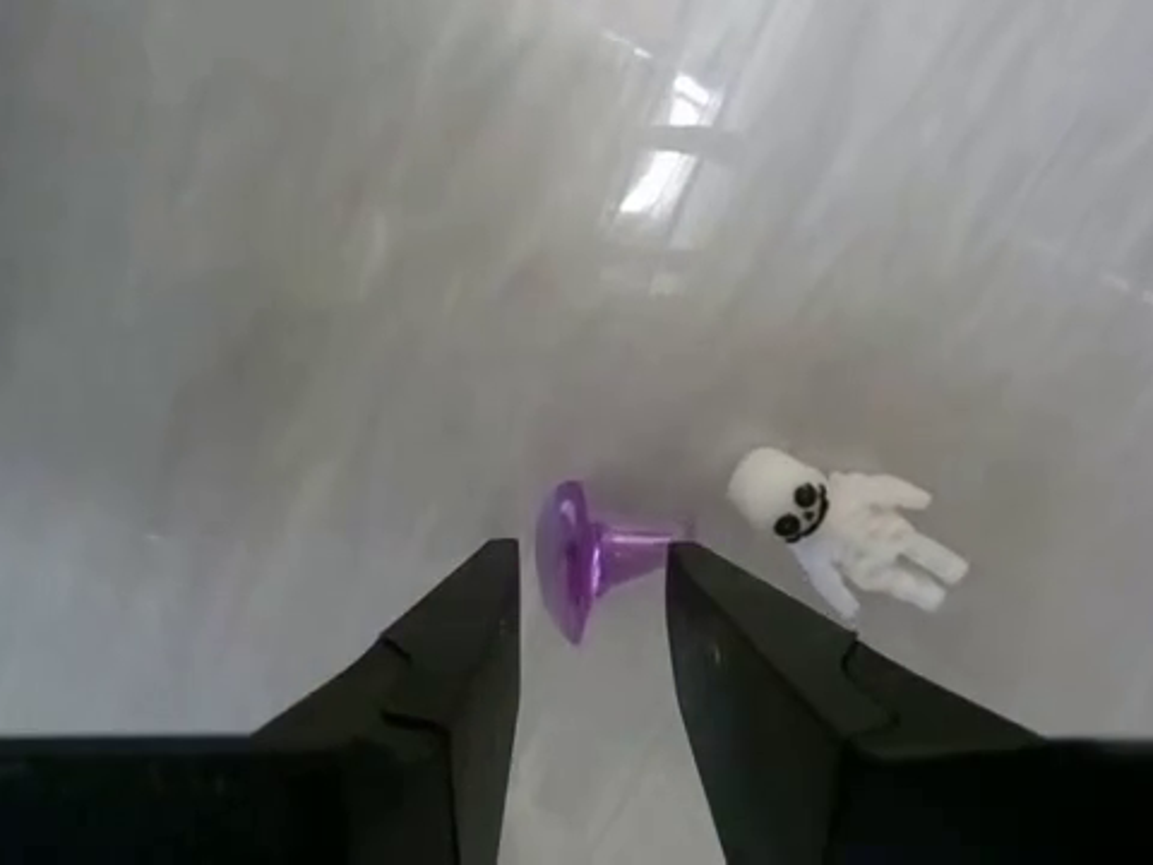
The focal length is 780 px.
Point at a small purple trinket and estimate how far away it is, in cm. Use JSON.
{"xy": [596, 553], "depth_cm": 11.3}
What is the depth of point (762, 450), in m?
0.112
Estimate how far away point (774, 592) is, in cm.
8.8
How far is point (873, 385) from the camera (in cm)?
11.1
